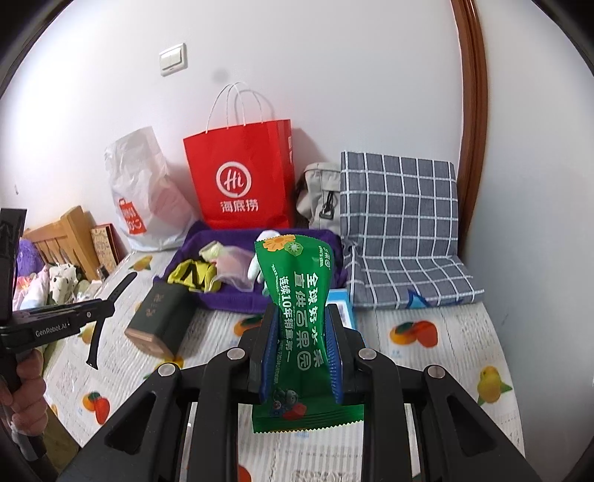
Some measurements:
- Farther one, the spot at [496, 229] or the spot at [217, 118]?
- The spot at [217, 118].
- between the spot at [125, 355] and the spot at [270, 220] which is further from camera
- The spot at [270, 220].
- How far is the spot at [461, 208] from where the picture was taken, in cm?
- Approximately 54.2 cm.
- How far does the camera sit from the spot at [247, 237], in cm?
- Approximately 52.9 cm.
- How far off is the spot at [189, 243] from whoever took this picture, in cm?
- Approximately 50.4 cm.
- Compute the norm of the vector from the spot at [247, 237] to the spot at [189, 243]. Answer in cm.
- Approximately 14.3 cm.
